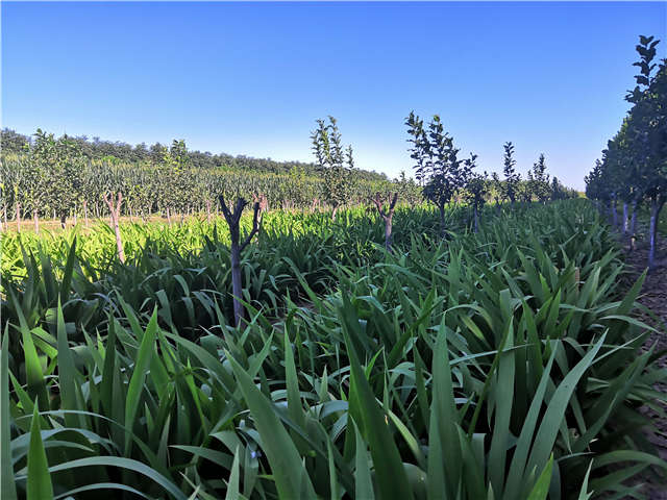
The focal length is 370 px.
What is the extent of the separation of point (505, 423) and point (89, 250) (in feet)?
21.6

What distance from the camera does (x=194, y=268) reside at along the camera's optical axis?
366cm

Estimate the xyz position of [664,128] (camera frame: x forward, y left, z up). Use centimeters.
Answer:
(597, -537, 197)

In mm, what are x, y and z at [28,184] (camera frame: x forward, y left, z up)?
(23078, 19138, 4089)

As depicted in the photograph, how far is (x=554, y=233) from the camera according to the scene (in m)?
4.78

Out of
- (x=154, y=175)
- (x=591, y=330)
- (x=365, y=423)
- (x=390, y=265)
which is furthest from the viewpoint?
(x=154, y=175)

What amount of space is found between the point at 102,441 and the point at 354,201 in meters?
39.8

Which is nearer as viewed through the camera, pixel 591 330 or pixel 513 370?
pixel 513 370

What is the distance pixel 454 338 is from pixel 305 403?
0.68m

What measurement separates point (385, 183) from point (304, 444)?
5680 cm

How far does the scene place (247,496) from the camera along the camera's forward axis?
79 centimetres

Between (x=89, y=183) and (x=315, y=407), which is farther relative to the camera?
(x=89, y=183)

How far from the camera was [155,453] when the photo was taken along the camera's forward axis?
959mm

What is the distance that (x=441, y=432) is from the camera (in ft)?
2.56

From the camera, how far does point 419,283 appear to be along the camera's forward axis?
2.11 m

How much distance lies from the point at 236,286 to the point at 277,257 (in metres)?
1.56

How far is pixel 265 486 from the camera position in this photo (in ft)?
2.92

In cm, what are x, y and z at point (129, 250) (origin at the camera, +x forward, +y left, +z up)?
(577, 320, -1)

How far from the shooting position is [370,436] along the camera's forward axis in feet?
2.13

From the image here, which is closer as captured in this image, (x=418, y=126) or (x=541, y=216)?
(x=541, y=216)

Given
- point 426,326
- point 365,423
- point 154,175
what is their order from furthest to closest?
point 154,175
point 426,326
point 365,423

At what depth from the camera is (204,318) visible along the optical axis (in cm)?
321

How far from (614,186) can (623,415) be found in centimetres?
1170
